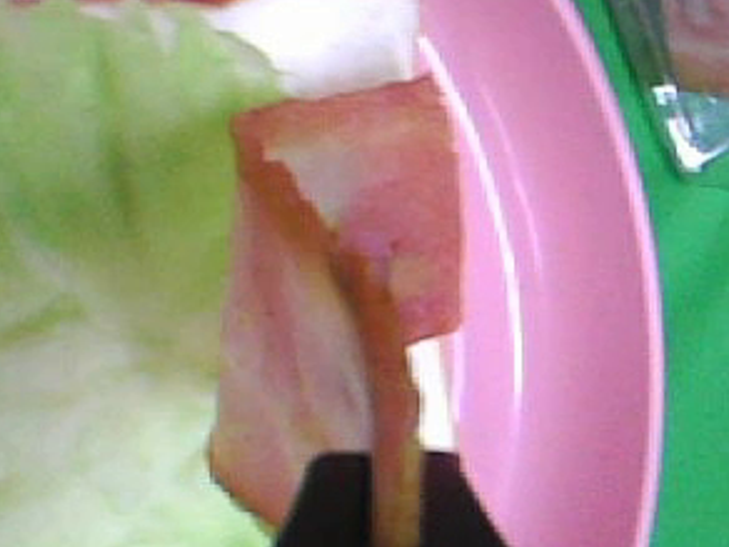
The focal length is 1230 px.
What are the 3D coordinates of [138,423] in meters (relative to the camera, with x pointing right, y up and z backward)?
(-0.032, -0.021, -0.173)

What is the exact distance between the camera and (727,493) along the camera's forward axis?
0.979ft

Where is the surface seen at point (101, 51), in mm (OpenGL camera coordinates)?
(-36, 30, -167)

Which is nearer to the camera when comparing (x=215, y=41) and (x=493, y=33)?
(x=215, y=41)

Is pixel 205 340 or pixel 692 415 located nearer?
pixel 205 340

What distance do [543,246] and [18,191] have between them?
10.9cm

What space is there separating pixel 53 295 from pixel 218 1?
0.05 metres

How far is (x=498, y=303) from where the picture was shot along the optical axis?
235mm

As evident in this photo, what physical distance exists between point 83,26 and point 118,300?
0.123 feet

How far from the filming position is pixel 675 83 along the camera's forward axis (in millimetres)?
271

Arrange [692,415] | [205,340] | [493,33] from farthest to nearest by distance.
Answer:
[692,415] > [493,33] > [205,340]

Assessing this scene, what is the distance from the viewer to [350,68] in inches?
7.59

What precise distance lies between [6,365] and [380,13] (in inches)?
3.23

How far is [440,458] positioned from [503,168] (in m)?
0.12

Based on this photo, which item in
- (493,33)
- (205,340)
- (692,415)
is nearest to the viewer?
(205,340)

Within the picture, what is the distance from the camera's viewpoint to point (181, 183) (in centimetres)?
17.1

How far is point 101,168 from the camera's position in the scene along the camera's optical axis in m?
0.17

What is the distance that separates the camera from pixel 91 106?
16.5cm

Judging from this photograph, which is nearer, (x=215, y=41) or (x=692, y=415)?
(x=215, y=41)

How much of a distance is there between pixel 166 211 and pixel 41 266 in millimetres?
19

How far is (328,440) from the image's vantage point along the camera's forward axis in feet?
0.43

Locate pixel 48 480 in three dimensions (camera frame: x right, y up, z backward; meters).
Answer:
(-0.042, -0.027, -0.166)

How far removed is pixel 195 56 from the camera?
17.4 cm
